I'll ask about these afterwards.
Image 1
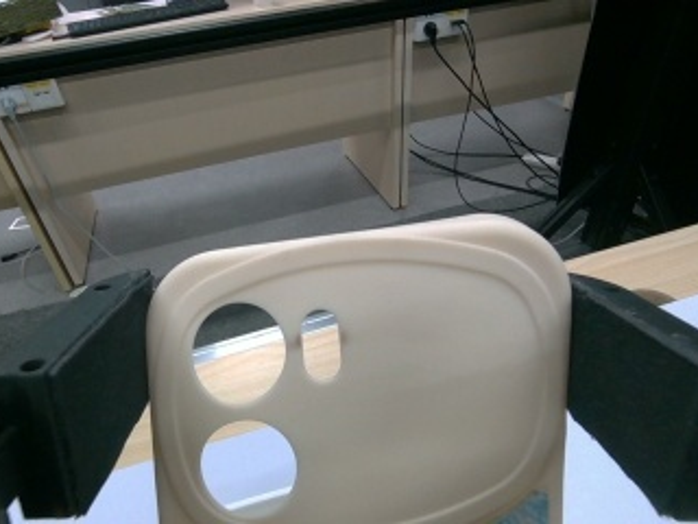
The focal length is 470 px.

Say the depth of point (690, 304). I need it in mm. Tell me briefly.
The depth of point (690, 304) is 425 mm.
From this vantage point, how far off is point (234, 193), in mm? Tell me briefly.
Point (234, 193) sits 1988 mm from the camera.
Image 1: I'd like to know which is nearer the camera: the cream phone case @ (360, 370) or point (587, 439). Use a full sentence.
Of the cream phone case @ (360, 370) and point (587, 439), the camera is closer to the cream phone case @ (360, 370).
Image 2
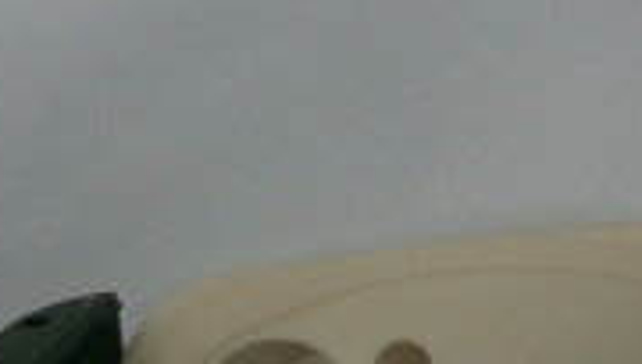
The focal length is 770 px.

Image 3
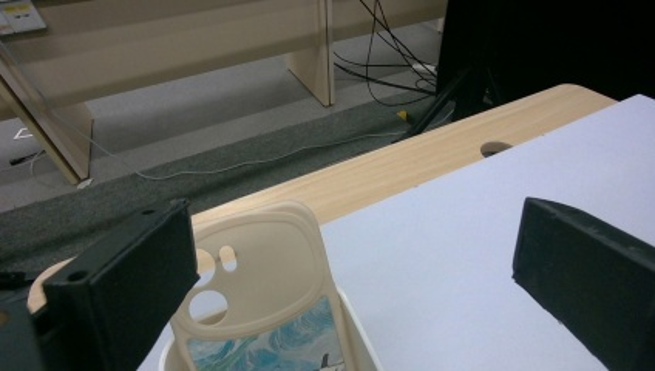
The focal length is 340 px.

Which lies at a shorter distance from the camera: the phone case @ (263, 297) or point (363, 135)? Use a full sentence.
The phone case @ (263, 297) and point (363, 135) differ in depth, and the closer of them is the phone case @ (263, 297).
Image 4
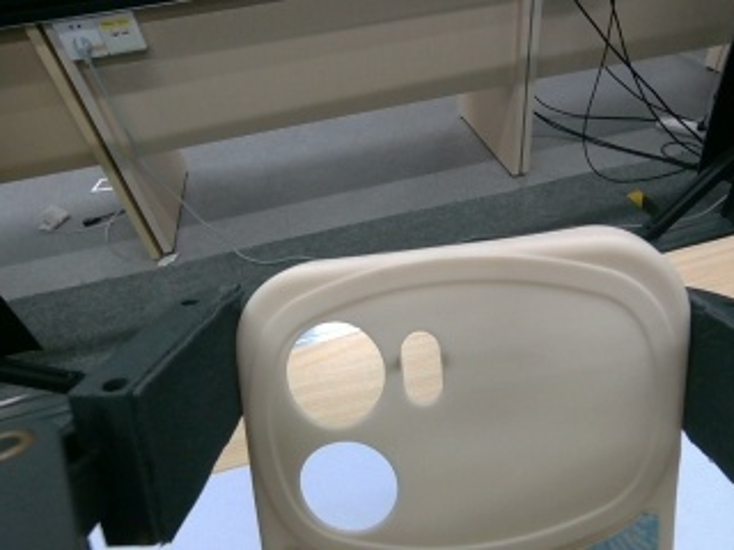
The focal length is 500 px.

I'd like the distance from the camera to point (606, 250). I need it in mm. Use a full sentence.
Judging by eye, point (606, 250) is 82 mm from the camera.
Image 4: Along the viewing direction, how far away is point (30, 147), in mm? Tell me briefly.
Point (30, 147) is at a depth of 1353 mm.
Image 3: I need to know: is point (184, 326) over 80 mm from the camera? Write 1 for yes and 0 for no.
1
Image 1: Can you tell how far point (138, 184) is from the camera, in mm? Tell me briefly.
In camera coordinates, point (138, 184) has a depth of 2115 mm.
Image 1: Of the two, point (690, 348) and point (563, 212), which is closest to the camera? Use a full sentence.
The nearer to the camera, of point (690, 348) and point (563, 212), is point (690, 348).
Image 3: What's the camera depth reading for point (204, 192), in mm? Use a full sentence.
From where the picture was taken, point (204, 192) is about 1333 mm away.
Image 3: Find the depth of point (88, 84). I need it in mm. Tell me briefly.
Point (88, 84) sits 1243 mm from the camera.
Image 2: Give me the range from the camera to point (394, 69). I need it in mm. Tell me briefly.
The distance from the camera to point (394, 69) is 126 mm.
